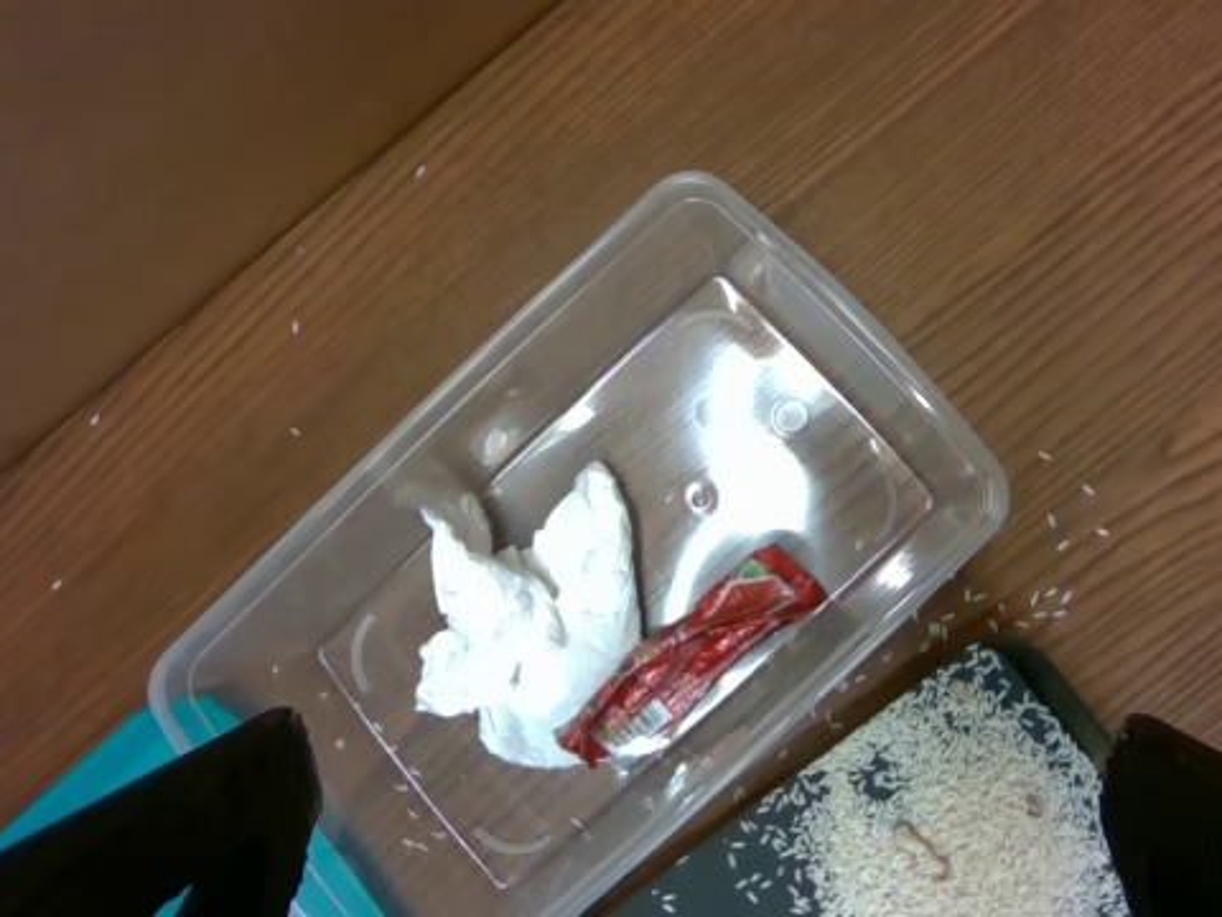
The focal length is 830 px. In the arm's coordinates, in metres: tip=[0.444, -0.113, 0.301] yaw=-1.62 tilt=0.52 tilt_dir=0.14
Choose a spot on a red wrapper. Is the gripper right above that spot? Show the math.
Red wrapper: pixel (767, 594)
Going straight down, the gripper lands at: (777, 580)
Gap right in the image: about -0.005 m
Gap up in the image: about -0.007 m
Image right, in the arm's axes = (cos(yaw), sin(yaw)) = (cos(-1.62), sin(-1.62)) = (-0.049, -0.999)
Image up, in the arm's axes = (-sin(yaw), cos(yaw)) = (0.999, -0.049)
Move = gap right * image right + gap up * image up = -0.005 * (-0.049, -0.999) + (-0.007) * (0.999, -0.049) = (-0.007, 0.005) m
New position = tip + move = (0.444, -0.113) + (-0.007, 0.005) = (0.437, -0.108) m
Length of the move = sqrt((-0.007)^2 + 0.005^2) = 0.009 m
Lined up (within 0.02 m)? 0.009 < 0.02, so yes
